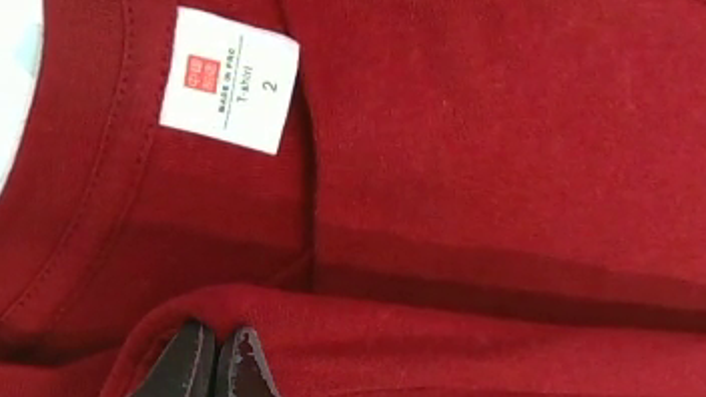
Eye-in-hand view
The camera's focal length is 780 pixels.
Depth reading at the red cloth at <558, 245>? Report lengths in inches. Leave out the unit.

7.7

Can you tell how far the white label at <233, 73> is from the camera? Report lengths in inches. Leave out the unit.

6.3

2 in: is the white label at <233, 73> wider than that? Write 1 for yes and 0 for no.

0

